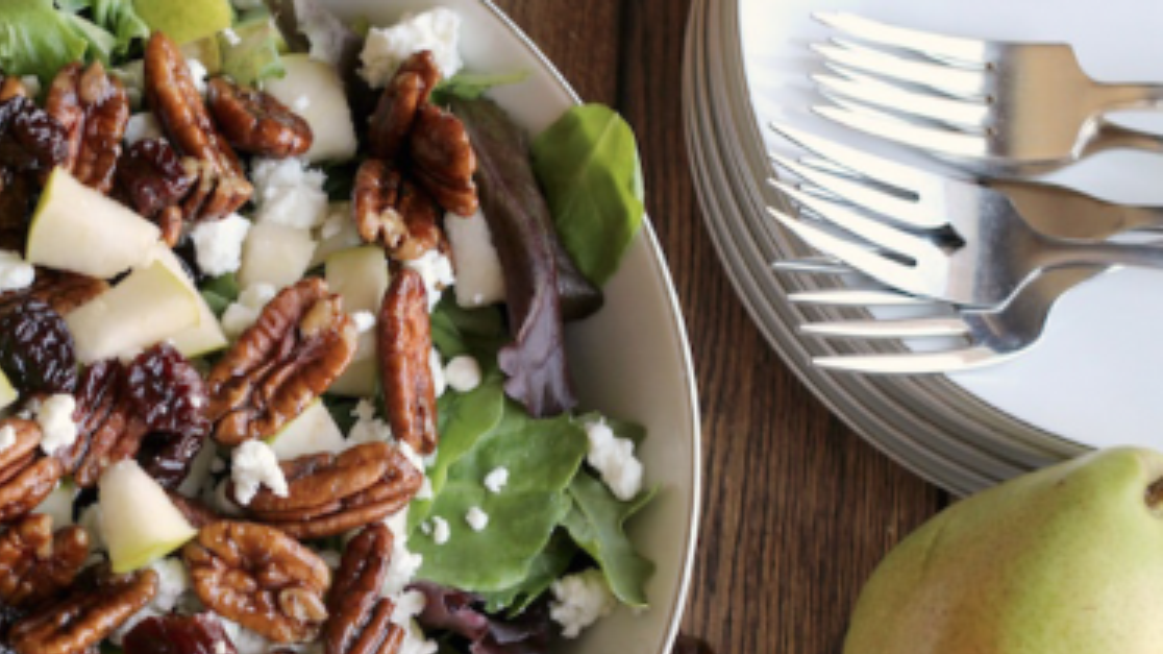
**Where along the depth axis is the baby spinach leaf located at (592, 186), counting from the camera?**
43.7 centimeters.

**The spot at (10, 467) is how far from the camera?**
39.9 centimeters.

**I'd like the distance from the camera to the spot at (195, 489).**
42.3 centimeters.

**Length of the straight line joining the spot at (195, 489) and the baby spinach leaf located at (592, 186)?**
9.3 centimeters.

